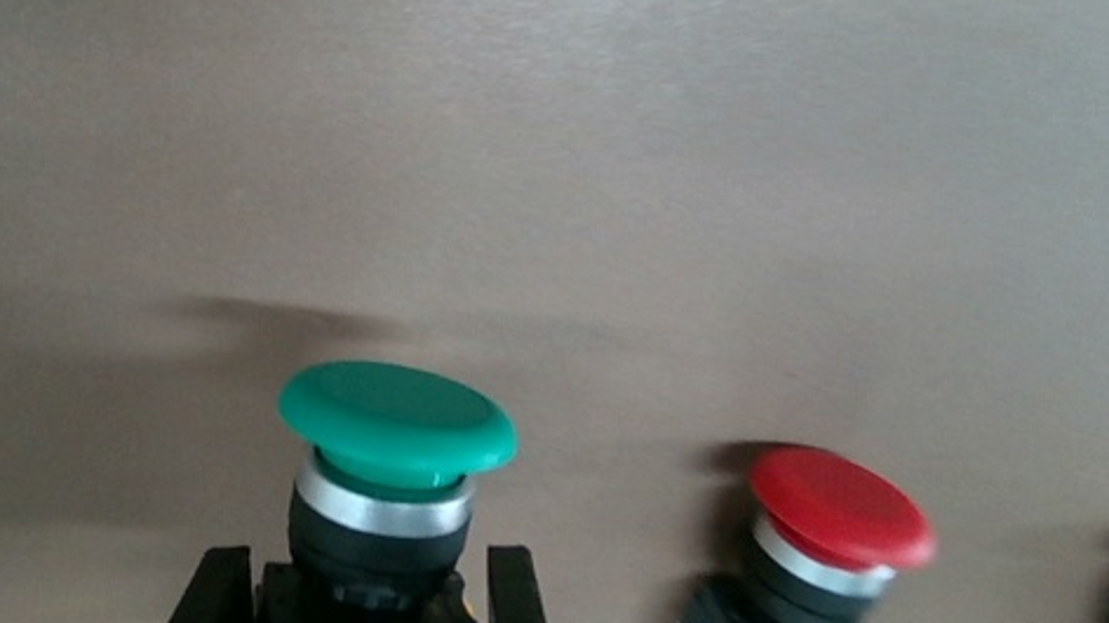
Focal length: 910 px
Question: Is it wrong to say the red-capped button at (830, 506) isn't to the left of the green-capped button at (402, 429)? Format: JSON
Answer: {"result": "no"}

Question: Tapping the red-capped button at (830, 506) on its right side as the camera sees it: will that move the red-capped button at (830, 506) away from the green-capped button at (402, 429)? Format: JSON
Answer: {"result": "no"}

